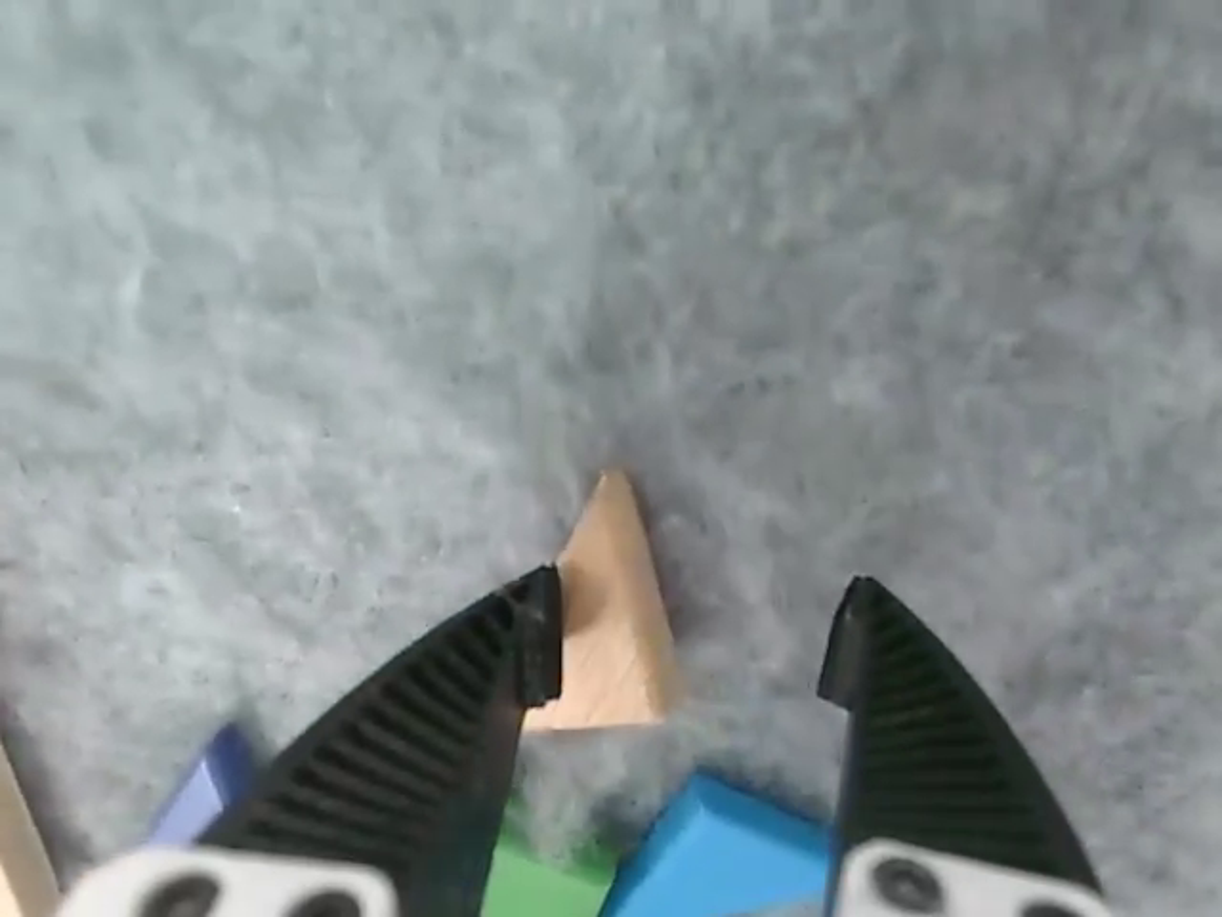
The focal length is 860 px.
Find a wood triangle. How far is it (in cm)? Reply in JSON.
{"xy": [608, 602], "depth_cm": 11.9}
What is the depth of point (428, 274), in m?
0.110
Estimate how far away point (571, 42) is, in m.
0.099
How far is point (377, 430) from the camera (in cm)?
11.9
